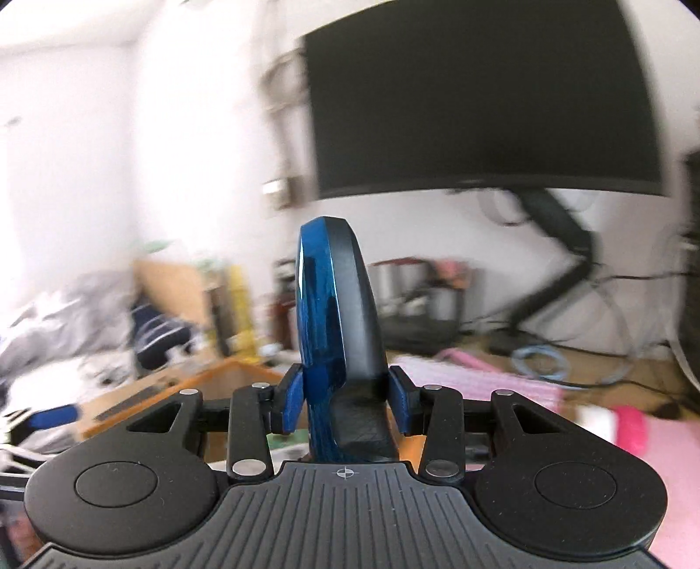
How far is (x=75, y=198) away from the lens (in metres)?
1.670

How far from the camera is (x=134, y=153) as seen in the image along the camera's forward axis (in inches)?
66.56

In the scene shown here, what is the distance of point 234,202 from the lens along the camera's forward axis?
44.22 inches

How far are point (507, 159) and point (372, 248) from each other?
483 millimetres

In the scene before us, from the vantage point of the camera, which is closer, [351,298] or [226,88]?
[351,298]

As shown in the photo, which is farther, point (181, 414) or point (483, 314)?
point (483, 314)

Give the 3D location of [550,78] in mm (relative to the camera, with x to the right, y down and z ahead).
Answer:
(262, -270, 288)

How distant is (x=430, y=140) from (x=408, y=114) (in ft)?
0.170

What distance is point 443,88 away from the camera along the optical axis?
0.378 meters

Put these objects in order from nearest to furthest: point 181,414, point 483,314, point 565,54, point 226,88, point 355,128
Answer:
1. point 181,414
2. point 565,54
3. point 355,128
4. point 483,314
5. point 226,88

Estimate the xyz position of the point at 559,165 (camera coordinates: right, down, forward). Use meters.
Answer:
(0.270, -0.157, 0.323)

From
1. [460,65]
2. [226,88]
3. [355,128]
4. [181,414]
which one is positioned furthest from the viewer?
[226,88]

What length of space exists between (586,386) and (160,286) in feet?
6.332

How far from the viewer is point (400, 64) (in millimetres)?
399

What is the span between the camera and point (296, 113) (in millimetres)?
845

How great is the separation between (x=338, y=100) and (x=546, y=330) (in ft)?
1.972

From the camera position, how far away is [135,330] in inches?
55.30

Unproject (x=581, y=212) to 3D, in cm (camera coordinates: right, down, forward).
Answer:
(44.9, -14.9, 49.0)

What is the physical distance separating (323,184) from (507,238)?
38.3 cm

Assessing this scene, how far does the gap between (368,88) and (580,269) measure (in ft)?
1.658

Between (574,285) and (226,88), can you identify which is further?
(226,88)

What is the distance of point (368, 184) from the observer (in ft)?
1.622

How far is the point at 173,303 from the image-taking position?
5.186ft
